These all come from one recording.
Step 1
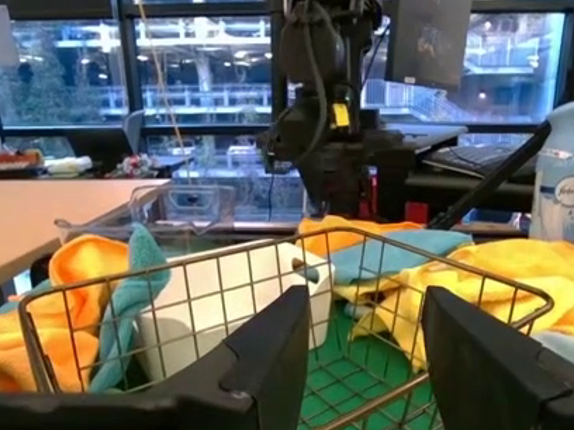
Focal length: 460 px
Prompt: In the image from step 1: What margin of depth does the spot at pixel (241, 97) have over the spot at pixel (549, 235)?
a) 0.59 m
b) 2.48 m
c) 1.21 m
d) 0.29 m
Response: b)

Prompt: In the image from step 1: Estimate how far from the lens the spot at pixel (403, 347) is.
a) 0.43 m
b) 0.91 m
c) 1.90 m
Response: a)

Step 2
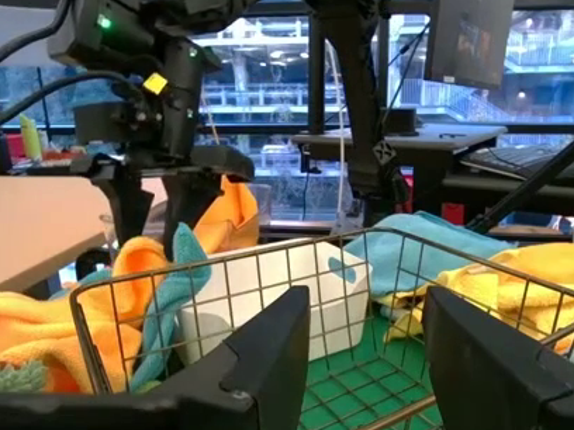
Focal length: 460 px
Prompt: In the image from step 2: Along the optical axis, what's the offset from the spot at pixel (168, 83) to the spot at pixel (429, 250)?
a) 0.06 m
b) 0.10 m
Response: b)

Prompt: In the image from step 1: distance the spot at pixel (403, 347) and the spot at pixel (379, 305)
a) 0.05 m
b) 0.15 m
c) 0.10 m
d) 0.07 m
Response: a)

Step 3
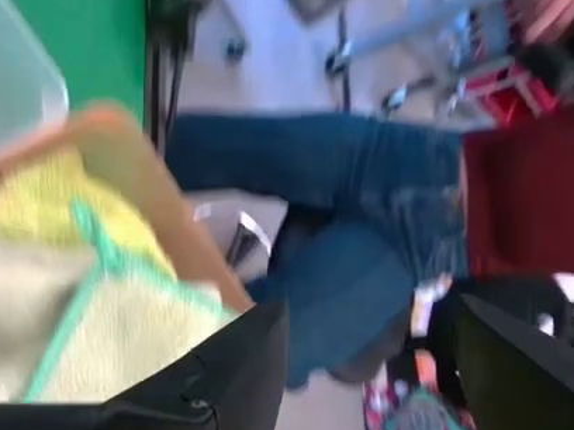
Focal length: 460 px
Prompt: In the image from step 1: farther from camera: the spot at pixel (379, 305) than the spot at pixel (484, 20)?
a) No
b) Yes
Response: a)

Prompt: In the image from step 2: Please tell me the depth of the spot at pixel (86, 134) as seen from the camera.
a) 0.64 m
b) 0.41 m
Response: b)

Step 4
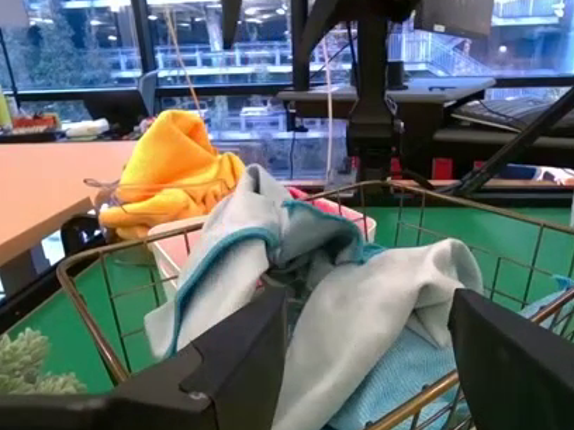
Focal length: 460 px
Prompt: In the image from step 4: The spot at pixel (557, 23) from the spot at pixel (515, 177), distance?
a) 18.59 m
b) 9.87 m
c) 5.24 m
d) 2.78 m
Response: d)

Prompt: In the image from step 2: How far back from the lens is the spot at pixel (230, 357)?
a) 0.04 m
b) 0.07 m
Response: b)

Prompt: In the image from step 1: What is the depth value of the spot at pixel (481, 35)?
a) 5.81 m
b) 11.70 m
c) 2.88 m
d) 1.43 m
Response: c)

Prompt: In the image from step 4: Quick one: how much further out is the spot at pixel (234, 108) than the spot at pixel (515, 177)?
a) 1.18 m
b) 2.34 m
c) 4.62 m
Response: b)

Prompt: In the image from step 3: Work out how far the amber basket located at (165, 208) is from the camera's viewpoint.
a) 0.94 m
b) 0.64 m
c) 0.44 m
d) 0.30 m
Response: d)

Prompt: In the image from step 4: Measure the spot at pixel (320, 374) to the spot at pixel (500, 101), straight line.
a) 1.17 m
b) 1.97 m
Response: a)

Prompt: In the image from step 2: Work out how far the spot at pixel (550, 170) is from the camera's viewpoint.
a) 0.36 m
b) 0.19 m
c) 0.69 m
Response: c)

